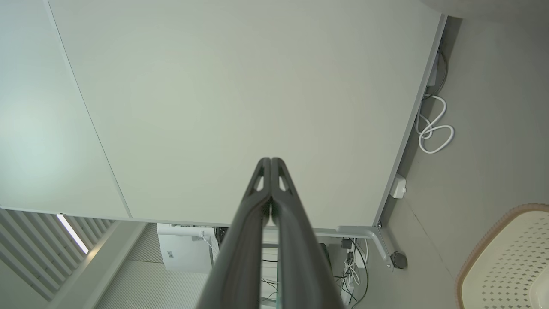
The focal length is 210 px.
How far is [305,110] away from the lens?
0.712 m

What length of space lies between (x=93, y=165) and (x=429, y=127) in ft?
4.302

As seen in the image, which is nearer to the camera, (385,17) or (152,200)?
(385,17)

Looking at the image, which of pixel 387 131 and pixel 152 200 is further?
pixel 152 200

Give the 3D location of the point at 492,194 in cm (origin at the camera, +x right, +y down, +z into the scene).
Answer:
(54.1, 9.9, 48.6)

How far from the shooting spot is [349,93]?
0.678 meters

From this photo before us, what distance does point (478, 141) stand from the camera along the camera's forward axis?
0.532 m

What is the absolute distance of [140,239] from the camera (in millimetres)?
2908

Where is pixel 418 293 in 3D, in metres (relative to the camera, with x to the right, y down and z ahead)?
(0.541, 0.516, 0.742)

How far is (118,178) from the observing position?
0.895m

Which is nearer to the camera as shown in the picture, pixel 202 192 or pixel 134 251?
pixel 202 192

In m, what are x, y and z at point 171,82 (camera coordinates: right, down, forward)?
(-0.327, -0.233, 0.679)

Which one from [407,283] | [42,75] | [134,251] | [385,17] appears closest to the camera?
[385,17]

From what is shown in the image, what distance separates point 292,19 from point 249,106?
28.6 cm

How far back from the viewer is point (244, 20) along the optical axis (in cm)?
58.6

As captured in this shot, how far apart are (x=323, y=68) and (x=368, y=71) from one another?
0.460ft

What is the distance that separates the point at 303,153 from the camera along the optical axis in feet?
2.619

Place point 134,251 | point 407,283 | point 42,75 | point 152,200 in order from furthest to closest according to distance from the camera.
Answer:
point 134,251
point 152,200
point 407,283
point 42,75

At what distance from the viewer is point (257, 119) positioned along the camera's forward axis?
0.735 meters

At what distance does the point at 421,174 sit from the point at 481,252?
453 mm

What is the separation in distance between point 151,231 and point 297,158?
3.105 meters

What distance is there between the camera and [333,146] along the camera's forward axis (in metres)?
0.777

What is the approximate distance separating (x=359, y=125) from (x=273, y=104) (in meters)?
0.308
